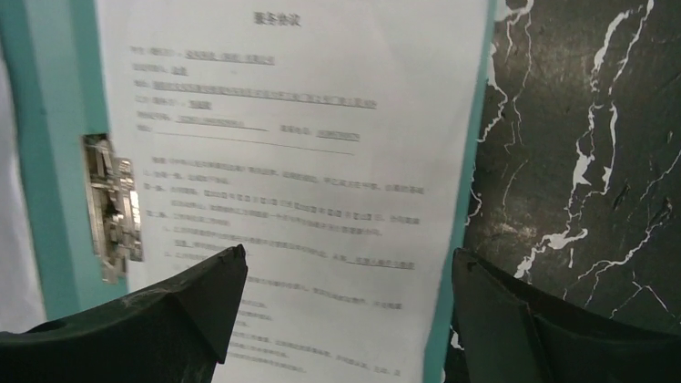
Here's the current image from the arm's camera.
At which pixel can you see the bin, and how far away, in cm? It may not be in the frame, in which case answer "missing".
missing

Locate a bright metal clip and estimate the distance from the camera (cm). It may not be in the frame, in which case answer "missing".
(116, 210), 25.4 cm

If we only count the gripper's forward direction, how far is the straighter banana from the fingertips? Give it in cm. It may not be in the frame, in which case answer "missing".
missing

